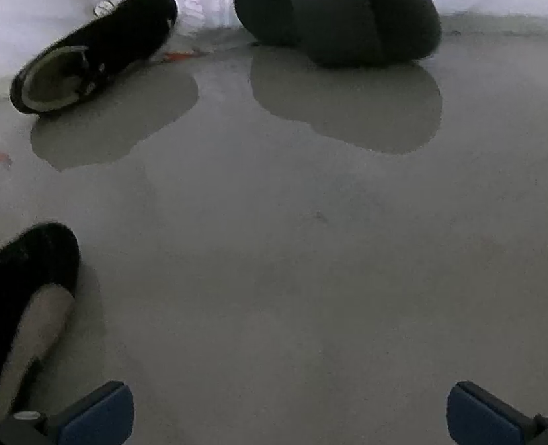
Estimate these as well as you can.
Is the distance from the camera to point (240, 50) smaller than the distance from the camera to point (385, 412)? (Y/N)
N
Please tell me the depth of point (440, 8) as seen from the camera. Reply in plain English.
0.560 metres or so.
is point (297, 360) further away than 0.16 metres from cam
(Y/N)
Y
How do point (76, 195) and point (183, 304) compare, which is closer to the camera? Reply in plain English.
That would be point (183, 304).
